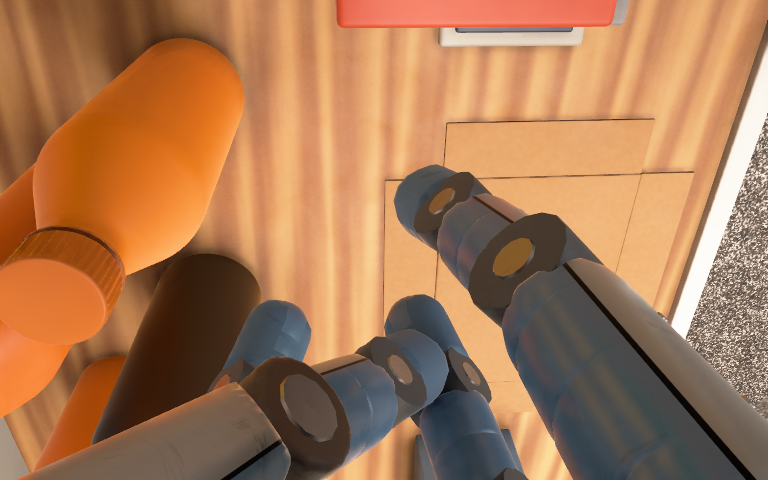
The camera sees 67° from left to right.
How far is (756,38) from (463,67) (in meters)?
0.21

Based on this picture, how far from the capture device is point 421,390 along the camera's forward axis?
0.14 m

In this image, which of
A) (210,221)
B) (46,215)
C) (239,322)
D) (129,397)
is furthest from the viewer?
(210,221)

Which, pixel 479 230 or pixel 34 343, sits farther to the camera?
pixel 34 343

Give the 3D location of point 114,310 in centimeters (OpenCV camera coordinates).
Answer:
(-22.7, 5.9, 48.6)

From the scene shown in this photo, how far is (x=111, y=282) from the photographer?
0.20m

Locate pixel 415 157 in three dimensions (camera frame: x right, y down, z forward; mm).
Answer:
(24, -63, 438)

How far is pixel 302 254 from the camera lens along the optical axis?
473mm

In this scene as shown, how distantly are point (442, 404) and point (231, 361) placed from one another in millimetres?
63

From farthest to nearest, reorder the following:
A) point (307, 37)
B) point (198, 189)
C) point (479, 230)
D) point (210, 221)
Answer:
point (210, 221)
point (307, 37)
point (198, 189)
point (479, 230)

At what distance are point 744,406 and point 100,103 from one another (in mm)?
271

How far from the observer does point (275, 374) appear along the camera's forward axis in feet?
0.32

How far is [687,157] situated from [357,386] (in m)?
0.43

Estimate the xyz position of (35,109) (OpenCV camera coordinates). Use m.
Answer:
(-0.238, -0.089, 0.395)

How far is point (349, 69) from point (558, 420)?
0.36 meters

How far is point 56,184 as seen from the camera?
224 mm

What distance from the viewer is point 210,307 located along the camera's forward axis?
405mm

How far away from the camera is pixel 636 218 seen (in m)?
0.48

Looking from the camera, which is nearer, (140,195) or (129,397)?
(140,195)

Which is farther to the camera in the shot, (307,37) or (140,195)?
(307,37)

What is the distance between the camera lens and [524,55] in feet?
1.33

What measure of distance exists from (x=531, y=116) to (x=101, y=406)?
0.40 metres

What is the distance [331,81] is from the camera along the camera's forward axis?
402mm
